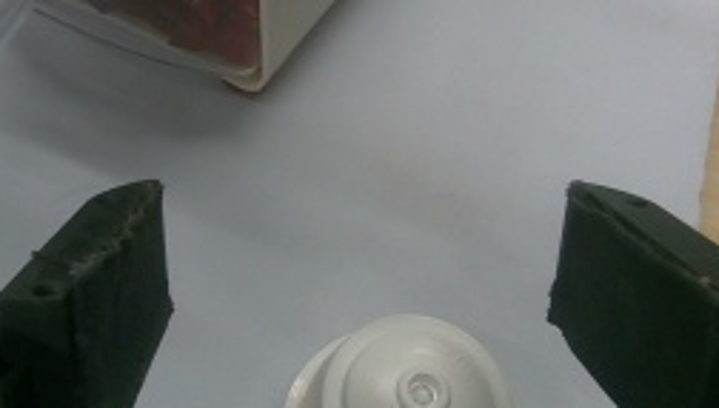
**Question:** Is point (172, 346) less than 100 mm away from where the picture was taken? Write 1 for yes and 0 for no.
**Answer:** 0

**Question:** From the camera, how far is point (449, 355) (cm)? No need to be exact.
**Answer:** 12 cm

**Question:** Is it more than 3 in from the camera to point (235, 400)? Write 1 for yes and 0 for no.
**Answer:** 1

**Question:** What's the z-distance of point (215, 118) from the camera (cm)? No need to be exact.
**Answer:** 19 cm

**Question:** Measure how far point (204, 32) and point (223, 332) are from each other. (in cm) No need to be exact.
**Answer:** 8 cm

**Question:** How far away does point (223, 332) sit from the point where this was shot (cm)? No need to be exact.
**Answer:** 16 cm

